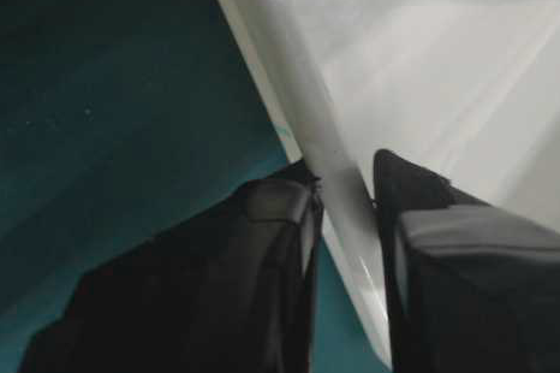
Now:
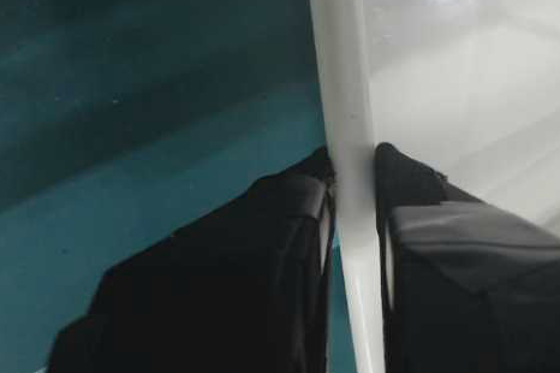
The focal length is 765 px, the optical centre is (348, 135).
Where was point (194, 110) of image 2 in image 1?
[104, 143]
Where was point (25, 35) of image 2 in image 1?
out of view
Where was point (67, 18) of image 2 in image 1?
out of view
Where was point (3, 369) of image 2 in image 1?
out of view
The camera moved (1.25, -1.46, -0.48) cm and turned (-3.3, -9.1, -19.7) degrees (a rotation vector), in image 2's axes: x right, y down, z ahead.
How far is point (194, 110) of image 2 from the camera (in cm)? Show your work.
Match in image 1: (104, 143)
Lens distortion: small
With the camera's turn undone = (104, 143) rotated by (3.3, 9.1, 19.7) degrees = (248, 40)
Shift in y = 40 - 110 = -70 px
Pixels from centre = 40 - 135 = -95 px
Depth = (focal length * move down - pixels from centre * move ahead) / shift = (765 * (-1.46) - (-95) * (-0.48)) / (-70) = (-1116.9 - 45.6) / (-70) = -1162.5 / (-70) = 16.6 cm
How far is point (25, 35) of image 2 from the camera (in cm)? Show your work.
Match in image 1: out of view, so can't triangulate
Depth by eye: about 14.1 cm
